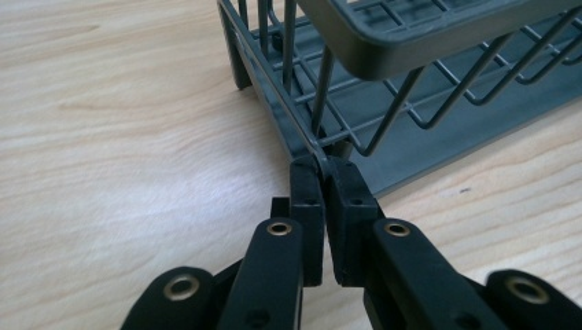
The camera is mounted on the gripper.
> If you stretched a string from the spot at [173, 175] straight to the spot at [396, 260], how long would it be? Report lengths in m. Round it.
It's about 0.12 m.
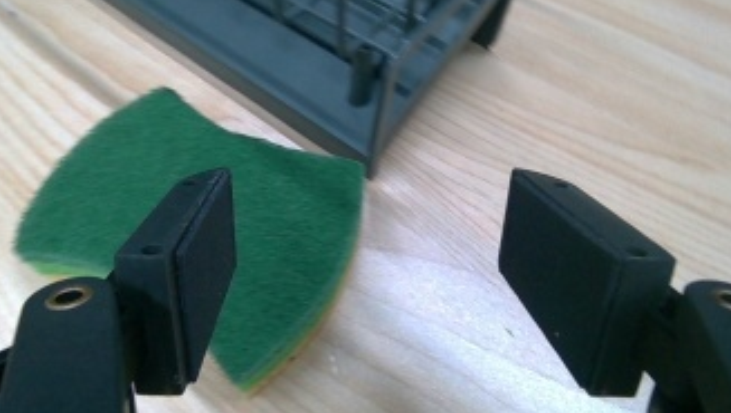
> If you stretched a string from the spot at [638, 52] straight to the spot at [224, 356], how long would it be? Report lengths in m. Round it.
It's about 0.22 m.
